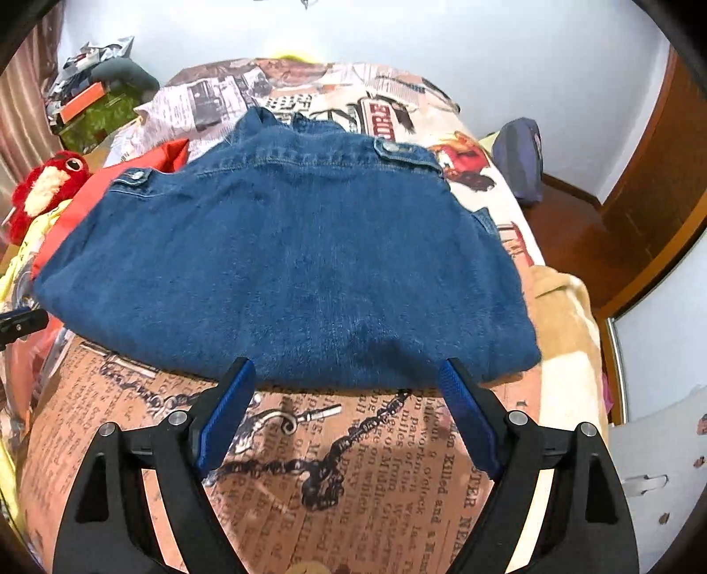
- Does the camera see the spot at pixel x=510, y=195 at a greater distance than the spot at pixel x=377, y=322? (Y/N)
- Y.
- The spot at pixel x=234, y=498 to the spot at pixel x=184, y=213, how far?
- It comes to 239 mm.
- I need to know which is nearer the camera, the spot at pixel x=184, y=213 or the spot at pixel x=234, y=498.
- The spot at pixel x=234, y=498 is closer to the camera.
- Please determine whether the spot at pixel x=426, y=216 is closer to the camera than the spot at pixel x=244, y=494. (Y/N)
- N.
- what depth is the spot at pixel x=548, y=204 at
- Roughly 1170 mm.
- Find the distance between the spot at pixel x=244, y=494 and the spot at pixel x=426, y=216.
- I'd say 243 mm.
